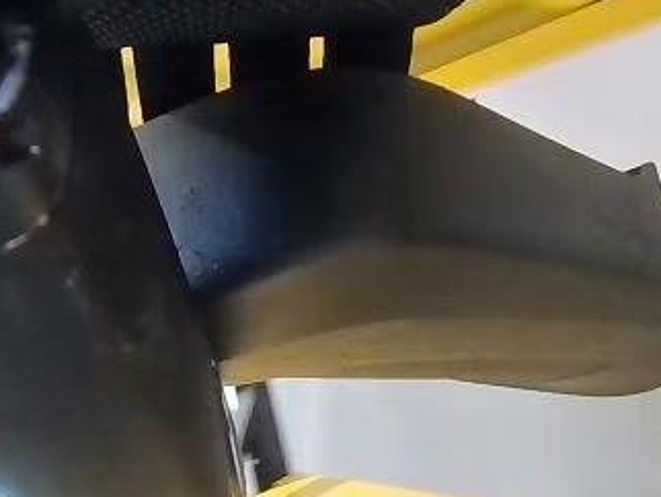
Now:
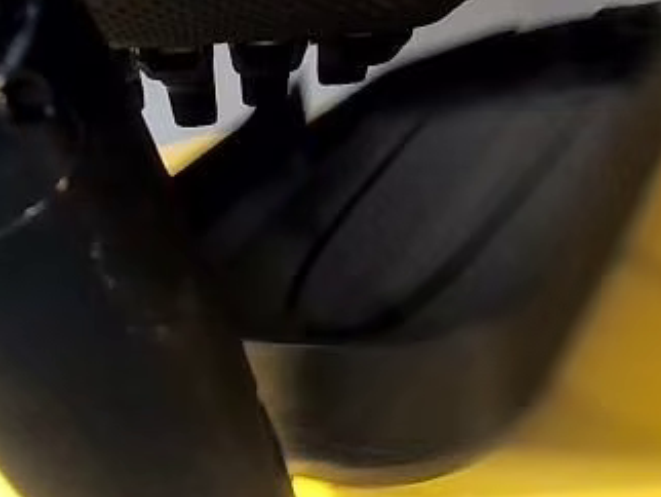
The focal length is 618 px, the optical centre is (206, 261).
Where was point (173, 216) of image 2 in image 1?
on the gripper
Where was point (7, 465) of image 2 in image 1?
on the gripper
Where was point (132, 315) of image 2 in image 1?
on the gripper
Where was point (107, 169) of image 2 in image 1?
on the gripper
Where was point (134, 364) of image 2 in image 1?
on the gripper
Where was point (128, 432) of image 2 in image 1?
on the gripper
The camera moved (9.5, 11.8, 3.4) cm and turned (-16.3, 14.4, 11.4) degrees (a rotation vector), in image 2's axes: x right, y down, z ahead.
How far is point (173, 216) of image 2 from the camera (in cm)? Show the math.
In image 1: it moves with the camera, so can't triangulate
Depth ≈ 6.5 cm
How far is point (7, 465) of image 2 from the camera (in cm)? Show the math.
In image 1: it moves with the camera, so can't triangulate
Depth ≈ 6.8 cm
